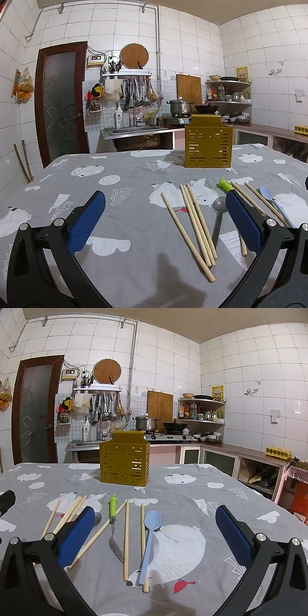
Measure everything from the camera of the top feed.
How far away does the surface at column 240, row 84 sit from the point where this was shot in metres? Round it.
It's about 1.8 m away.
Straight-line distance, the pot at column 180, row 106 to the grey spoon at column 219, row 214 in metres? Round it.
I'd say 1.4 m.
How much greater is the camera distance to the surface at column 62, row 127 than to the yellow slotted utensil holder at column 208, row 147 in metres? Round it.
Just about 1.0 m.
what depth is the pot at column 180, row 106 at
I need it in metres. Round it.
Estimated at 1.5 m.
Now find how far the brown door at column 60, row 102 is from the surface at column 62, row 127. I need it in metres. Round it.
The distance is about 0.3 m.
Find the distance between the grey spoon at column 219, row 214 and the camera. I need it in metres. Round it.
Roughly 0.2 m from the viewpoint.
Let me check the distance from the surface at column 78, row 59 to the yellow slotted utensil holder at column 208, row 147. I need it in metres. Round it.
Roughly 1.7 m in a straight line.
